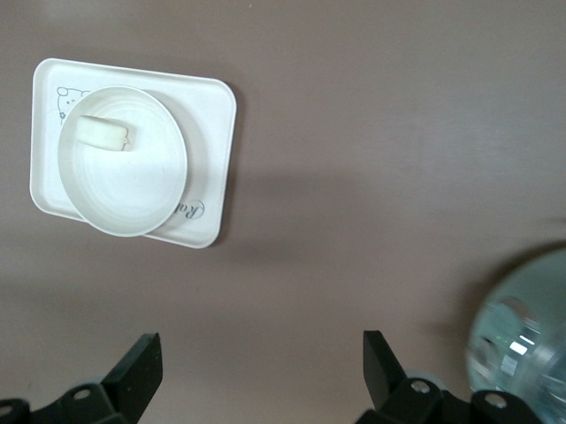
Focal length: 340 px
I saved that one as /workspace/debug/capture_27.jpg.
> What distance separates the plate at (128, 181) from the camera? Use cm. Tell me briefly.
About 48.0 centimetres from the camera.
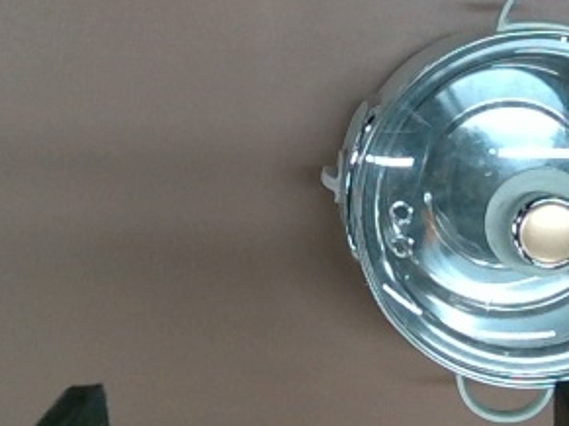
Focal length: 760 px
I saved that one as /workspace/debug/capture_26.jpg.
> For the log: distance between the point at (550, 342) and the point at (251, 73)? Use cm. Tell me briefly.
Close to 31.3 centimetres.
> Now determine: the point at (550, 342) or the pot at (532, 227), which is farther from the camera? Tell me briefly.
My answer is the point at (550, 342).
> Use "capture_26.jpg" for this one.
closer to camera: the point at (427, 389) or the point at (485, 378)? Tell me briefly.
The point at (485, 378) is closer.
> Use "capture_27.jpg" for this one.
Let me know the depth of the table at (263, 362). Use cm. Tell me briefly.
Estimated at 47.6 centimetres.
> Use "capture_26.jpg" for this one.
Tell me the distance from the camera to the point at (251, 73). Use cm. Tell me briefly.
Maybe 62.2 centimetres.
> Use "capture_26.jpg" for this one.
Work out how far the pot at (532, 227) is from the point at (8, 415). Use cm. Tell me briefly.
It comes to 49.5 centimetres.
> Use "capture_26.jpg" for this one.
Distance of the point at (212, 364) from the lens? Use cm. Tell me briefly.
67.9 centimetres or so.
